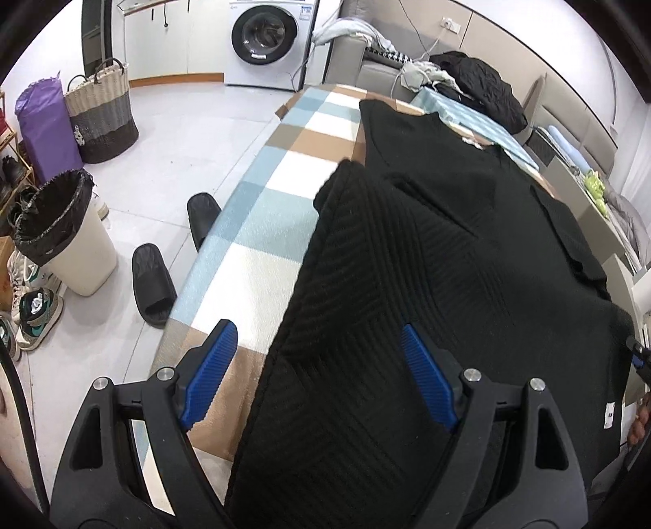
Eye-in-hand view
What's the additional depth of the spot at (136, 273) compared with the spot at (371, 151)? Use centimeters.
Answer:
34.6
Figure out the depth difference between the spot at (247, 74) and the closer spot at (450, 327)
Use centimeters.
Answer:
145.9
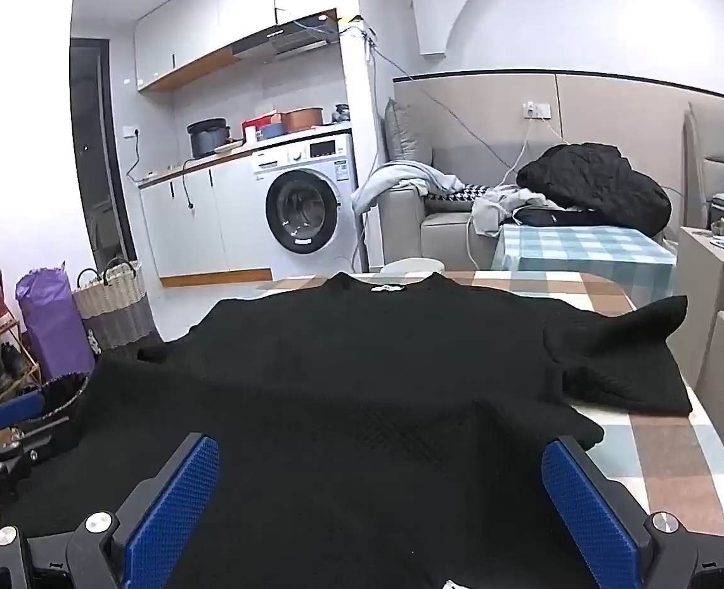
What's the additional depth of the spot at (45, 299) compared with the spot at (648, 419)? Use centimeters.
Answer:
100.3
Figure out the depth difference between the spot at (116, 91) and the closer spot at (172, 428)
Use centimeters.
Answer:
223.2
